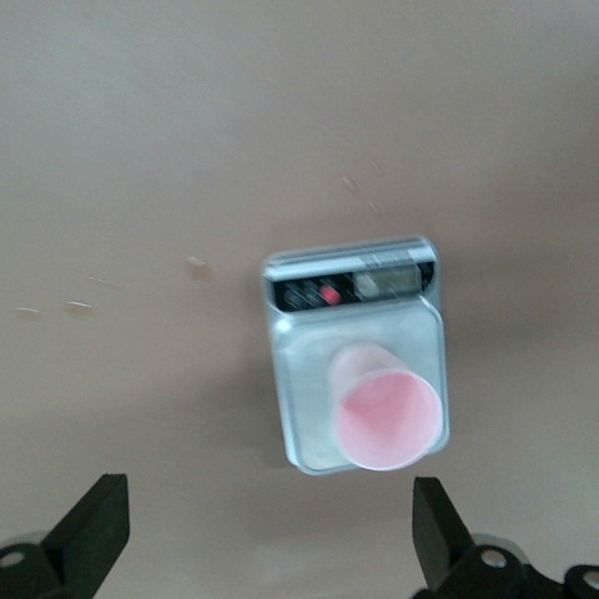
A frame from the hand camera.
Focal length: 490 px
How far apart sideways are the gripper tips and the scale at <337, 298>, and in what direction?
right by 38 mm
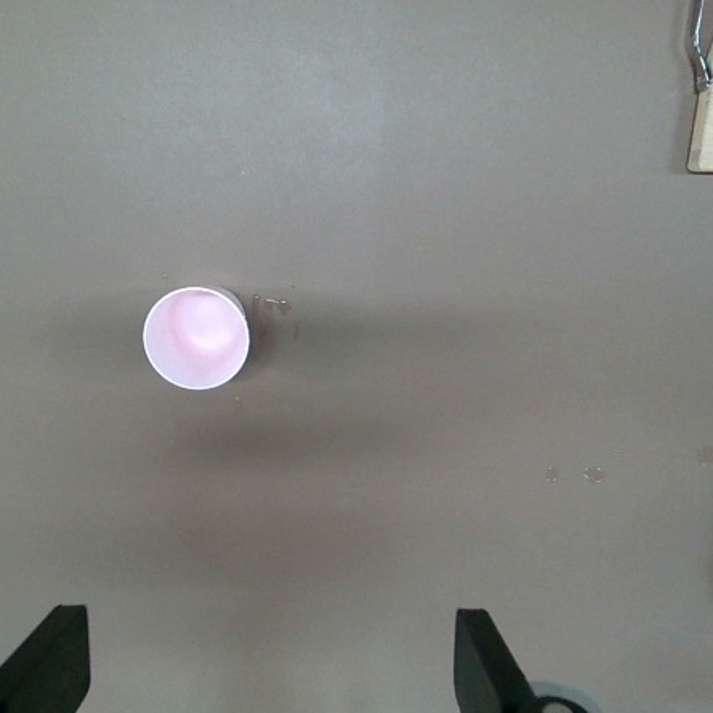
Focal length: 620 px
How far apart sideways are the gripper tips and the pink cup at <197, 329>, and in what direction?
left by 88 mm
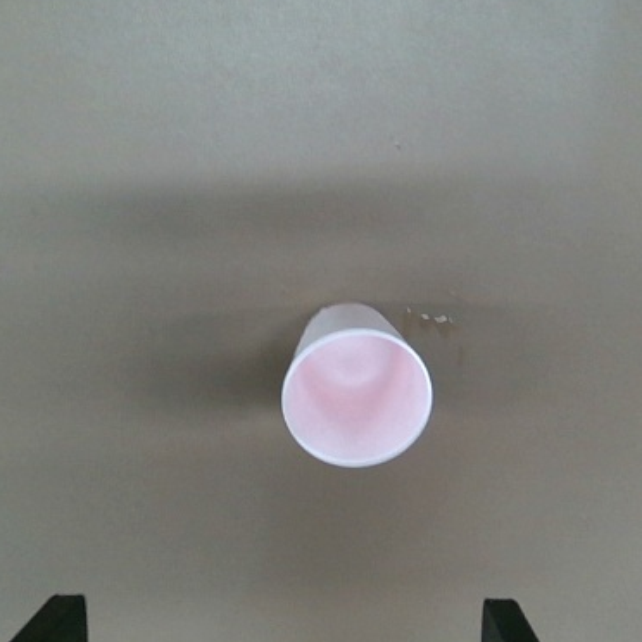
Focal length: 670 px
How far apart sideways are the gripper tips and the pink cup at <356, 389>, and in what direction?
right by 26 mm
